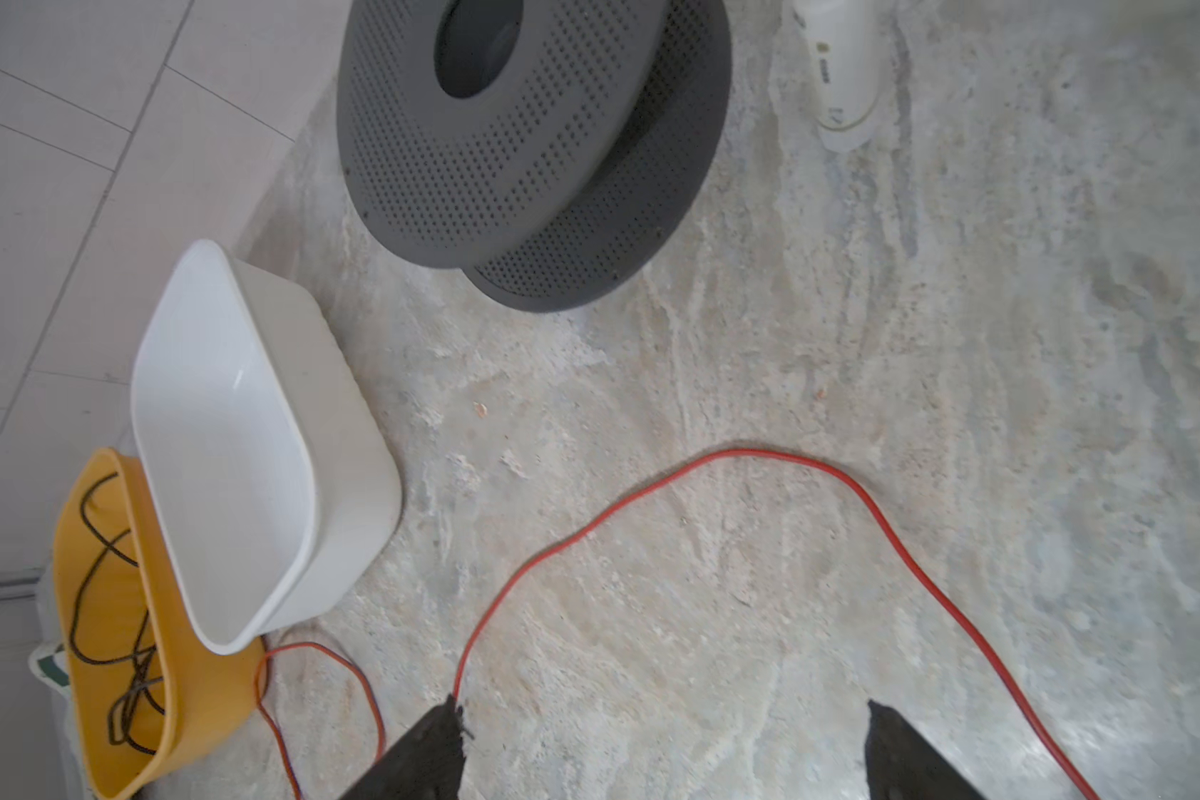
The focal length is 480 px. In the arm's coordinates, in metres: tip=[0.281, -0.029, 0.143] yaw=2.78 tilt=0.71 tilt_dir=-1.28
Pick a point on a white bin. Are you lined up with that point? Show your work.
White bin: at (273, 476)
Where the gripper would land if lowered straight down: (793, 604)
Offset right in the image ≈ -0.414 m
Offset up in the image ≈ 0.062 m
Image right, in the arm's axes = (cos(yaw), sin(yaw)) = (cos(2.78), sin(2.78)) = (-0.935, 0.354)
Image up, in the arm's axes = (-sin(yaw), cos(yaw)) = (-0.354, -0.935)
Move = offset right × image right + offset up × image up = -0.414 × (-0.935, 0.354) + 0.062 × (-0.354, -0.935) = (0.365, -0.205) m
New position = tip + move = (0.281, -0.029) + (0.365, -0.205) = (0.646, -0.234) m
Distance to move = √(0.365² + (-0.205)²) = 0.419 m
Lined up (within 0.02 m)? 0.419 ≥ 0.02, so no
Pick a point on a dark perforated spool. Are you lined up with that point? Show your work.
Dark perforated spool: at (535, 182)
Where the gripper would land if lowered straight down: (793, 604)
Offset right in the image ≈ -0.085 m
Offset up in the image ≈ 0.163 m
Image right, in the arm's axes = (cos(yaw), sin(yaw)) = (cos(2.78), sin(2.78)) = (-0.935, 0.354)
Image up, in the arm's axes = (-sin(yaw), cos(yaw)) = (-0.354, -0.935)
Move = offset right × image right + offset up × image up = -0.085 × (-0.935, 0.354) + 0.163 × (-0.354, -0.935) = (0.022, -0.182) m
New position = tip + move = (0.281, -0.029) + (0.022, -0.182) = (0.303, -0.211) m
Distance to move = √(0.022² + (-0.182)²) = 0.183 m
Lined up (within 0.02 m)? 0.183 ≥ 0.02, so no
